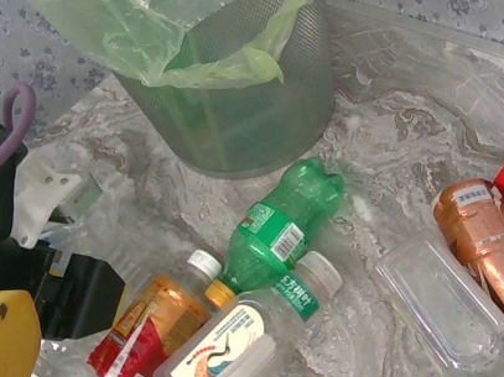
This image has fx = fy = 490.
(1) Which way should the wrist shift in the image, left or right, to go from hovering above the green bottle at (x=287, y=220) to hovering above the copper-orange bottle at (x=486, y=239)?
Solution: Right
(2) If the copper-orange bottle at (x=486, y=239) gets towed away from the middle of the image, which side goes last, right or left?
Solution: Left
